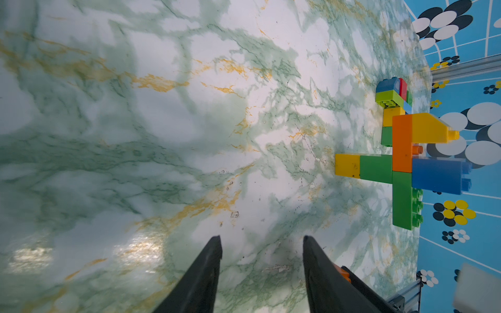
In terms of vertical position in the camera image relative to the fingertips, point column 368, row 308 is further down.
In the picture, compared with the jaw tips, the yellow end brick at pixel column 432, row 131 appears higher.
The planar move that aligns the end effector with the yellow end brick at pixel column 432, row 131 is 7.5 in right and 0.6 in up.
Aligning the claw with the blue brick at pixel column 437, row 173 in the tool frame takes 7.5 in right and 0.8 in down.
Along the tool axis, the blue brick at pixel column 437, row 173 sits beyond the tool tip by 3.6 in.
